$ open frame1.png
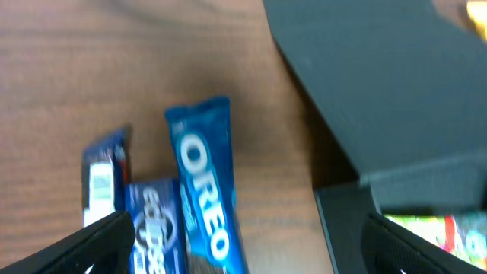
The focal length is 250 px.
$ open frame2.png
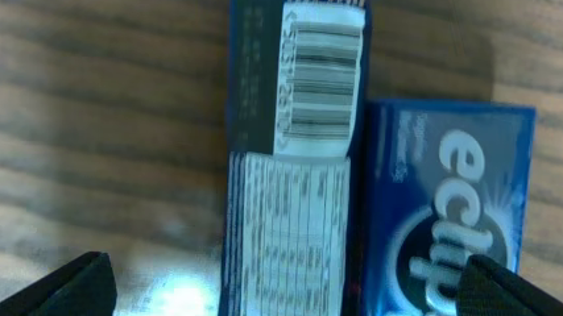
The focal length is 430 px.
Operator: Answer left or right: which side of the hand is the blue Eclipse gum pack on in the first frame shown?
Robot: left
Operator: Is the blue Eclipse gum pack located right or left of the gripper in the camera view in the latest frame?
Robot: right
